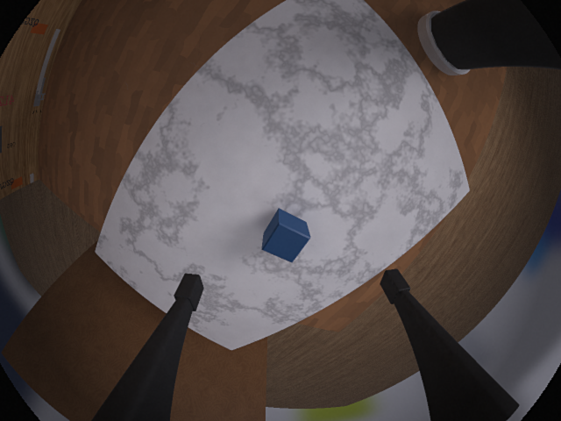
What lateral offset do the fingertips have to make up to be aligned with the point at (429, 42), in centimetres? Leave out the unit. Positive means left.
-16.5

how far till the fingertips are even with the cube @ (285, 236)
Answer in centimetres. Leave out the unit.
9.6

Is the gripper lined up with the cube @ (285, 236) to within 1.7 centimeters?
nope

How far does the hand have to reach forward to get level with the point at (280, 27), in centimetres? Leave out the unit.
13.4

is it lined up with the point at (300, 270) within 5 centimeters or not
nope

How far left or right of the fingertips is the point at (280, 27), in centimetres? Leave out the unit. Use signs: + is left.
0.3

